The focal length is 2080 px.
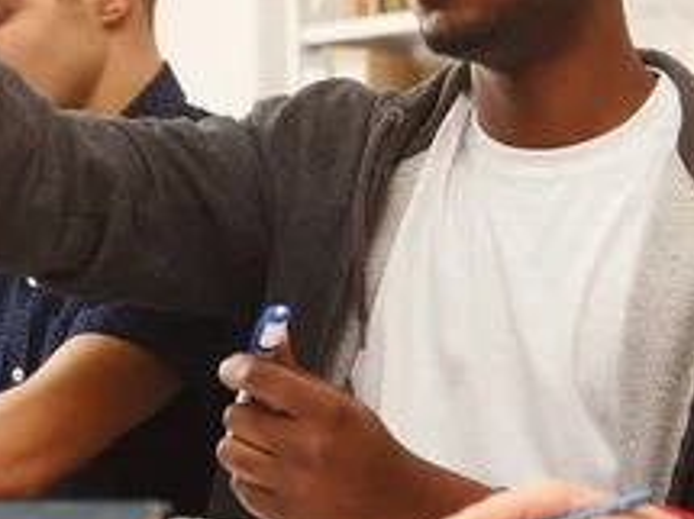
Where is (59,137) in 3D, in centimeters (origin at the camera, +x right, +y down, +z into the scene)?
(-21, -9, 153)

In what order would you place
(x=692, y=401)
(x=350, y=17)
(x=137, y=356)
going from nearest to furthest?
(x=692, y=401)
(x=137, y=356)
(x=350, y=17)

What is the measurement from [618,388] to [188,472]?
1.63 feet

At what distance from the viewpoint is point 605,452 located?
5.17ft

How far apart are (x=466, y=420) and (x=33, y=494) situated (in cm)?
38

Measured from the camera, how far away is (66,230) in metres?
1.54

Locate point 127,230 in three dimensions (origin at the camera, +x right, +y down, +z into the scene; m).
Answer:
(-0.17, -0.02, 1.58)

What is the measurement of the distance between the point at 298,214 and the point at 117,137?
167 mm

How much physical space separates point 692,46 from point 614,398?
2.21 m

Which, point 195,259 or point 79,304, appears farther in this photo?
point 79,304

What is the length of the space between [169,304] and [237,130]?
0.52 feet

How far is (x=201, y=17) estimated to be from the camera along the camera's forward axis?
449 cm

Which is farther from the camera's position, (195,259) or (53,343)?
(53,343)

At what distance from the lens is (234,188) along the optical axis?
1.68 m

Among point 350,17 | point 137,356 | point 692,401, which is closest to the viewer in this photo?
point 692,401

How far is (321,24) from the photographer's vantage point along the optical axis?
12.9 ft

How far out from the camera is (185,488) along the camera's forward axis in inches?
75.3

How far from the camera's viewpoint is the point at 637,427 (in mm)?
1551

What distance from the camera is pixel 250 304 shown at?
1.75m

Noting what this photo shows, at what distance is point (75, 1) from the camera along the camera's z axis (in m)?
2.14

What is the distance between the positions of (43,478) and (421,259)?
37 cm

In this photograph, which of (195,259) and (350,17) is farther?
(350,17)

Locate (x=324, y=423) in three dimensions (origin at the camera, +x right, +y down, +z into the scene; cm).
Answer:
(-1, 10, 123)
